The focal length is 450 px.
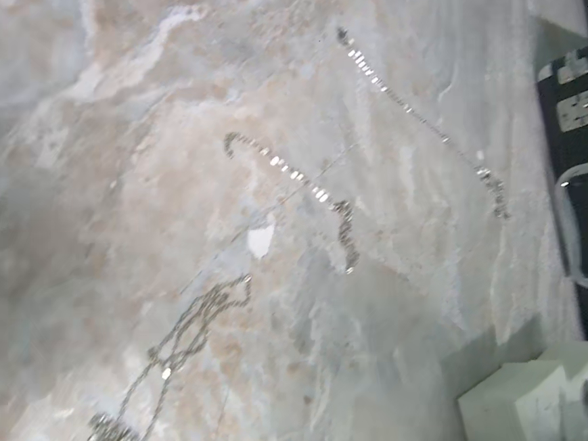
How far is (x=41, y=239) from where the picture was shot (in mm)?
154

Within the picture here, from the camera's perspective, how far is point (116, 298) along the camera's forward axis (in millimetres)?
169

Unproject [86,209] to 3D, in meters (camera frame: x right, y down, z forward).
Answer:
(-0.082, -0.004, 0.169)

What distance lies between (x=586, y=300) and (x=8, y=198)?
49.0 cm

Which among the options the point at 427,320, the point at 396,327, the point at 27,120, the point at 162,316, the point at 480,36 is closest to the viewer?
the point at 27,120

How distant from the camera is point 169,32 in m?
0.216

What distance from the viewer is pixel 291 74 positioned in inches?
10.61

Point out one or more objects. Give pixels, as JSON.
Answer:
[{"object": "beaded chain", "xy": [321, 195]}, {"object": "necklace", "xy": [172, 349]}]

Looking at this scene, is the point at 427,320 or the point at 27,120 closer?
the point at 27,120

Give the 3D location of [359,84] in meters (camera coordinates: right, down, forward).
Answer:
(0.036, -0.077, 0.312)

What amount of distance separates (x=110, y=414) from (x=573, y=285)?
45.4 cm

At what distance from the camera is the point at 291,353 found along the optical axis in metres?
0.227

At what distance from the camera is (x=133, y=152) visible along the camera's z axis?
0.189 metres

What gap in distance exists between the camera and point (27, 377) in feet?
0.459

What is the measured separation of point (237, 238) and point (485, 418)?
0.657 feet

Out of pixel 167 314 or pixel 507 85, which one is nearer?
pixel 167 314

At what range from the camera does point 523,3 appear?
521 millimetres
